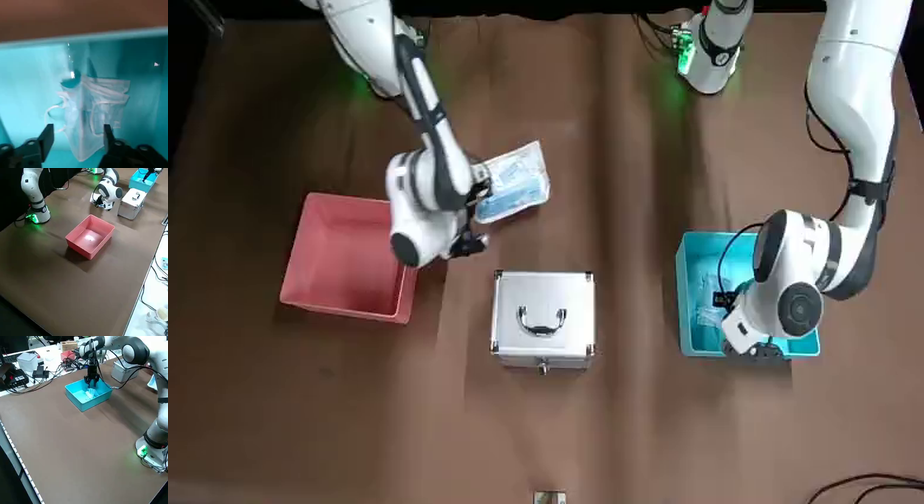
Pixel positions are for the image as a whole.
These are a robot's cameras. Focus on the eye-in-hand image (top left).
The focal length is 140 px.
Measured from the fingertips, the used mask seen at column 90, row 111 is 4.9cm away.
